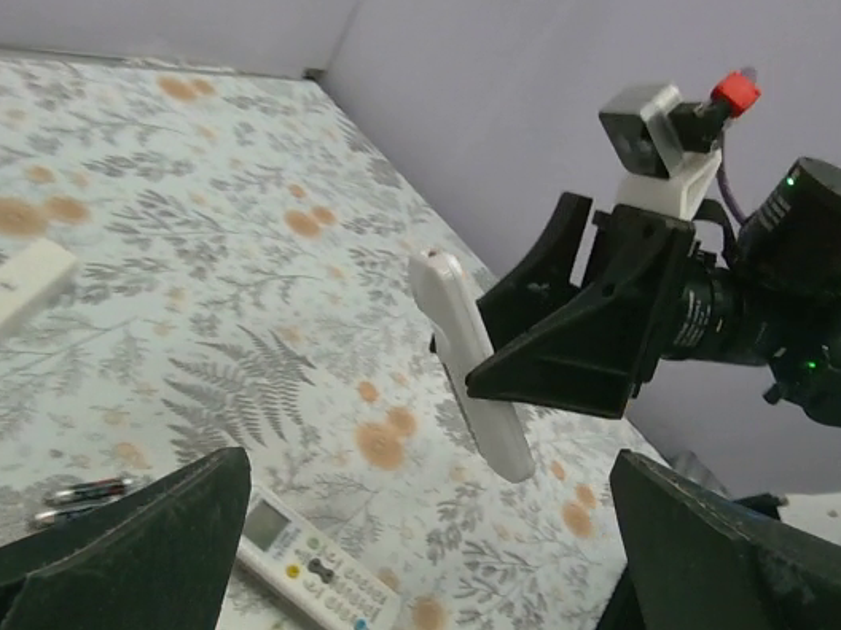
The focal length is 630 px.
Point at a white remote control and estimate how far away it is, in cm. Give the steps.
Pixel: (284, 549)
Opposite edges: (291, 601), (336, 544)
Size in pixels = √((336 - 291)² + (601 - 544)²) = 73 px
Physical size ≈ 4.7 cm
Depth = focal length × physical size / size in pixels = 630 × 4.7 / 73 = 40.6 cm
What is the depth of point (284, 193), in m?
0.651
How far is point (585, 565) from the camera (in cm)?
57.1
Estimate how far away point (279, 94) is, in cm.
77.9
